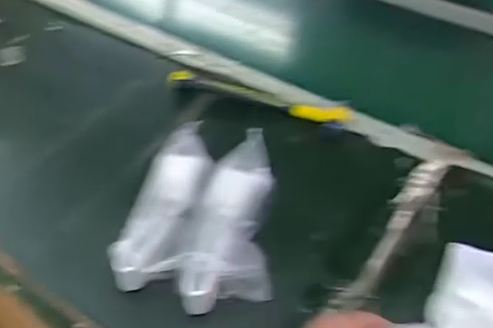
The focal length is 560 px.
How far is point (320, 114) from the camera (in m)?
0.720
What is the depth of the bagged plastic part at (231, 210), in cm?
57.1
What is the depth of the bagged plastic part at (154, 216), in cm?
58.7
